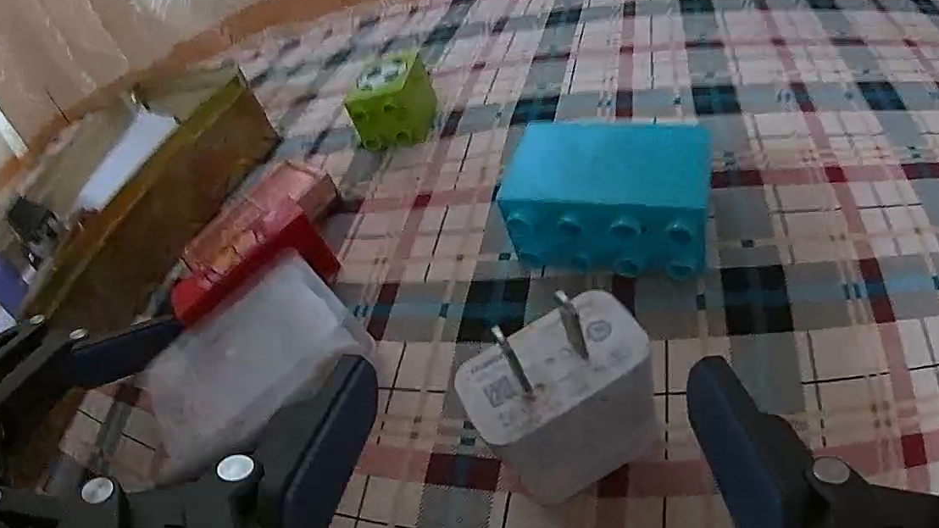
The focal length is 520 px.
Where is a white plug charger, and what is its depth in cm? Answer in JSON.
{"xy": [566, 405], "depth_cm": 9.4}
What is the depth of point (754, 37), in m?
0.252
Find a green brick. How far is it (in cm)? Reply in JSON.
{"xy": [392, 100], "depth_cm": 22.8}
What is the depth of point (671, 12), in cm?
28.9
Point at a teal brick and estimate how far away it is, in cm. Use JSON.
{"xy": [608, 193], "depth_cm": 14.8}
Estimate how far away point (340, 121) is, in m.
0.282
